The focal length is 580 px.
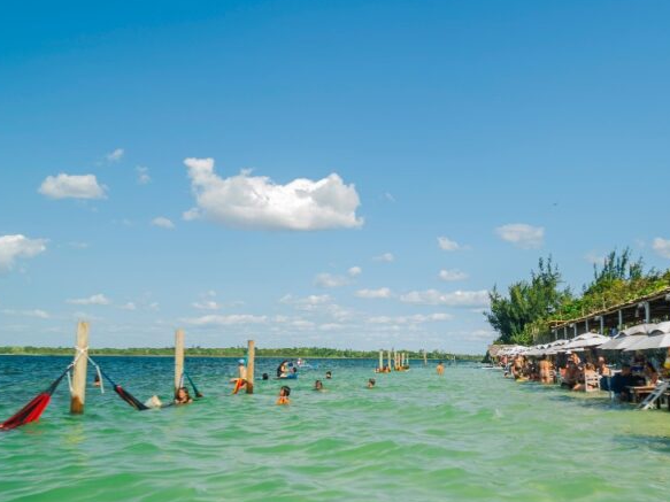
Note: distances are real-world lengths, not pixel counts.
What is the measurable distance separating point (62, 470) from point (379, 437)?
5.42 metres

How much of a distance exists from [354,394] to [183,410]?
8657mm

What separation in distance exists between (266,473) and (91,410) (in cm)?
1446

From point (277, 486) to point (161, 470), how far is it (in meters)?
2.40

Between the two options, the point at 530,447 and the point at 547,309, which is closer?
the point at 530,447

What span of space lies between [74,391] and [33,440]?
192 inches

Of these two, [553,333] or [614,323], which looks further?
[553,333]

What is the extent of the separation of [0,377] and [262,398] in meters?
34.2

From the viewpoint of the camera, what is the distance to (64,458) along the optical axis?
34.9ft

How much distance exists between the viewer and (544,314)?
56594mm

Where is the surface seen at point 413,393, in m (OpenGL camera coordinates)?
(3.63, -6.48, -26.06)

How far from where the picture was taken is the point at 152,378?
50749 mm

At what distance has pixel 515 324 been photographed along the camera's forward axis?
59.9 meters

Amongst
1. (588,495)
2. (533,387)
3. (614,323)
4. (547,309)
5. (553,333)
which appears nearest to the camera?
(588,495)

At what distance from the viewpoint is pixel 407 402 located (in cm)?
2071

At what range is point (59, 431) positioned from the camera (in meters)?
15.0

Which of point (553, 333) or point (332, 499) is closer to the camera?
point (332, 499)

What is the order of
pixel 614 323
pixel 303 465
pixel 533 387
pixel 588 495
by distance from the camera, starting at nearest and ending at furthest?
pixel 588 495 < pixel 303 465 < pixel 533 387 < pixel 614 323

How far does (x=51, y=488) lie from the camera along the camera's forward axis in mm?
8111

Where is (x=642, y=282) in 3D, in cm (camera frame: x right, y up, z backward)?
(1779, -177, -3137)

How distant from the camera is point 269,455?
1001 centimetres

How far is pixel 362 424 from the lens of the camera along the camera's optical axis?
1417cm

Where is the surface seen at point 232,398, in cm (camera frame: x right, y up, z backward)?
(-426, -641, -2615)
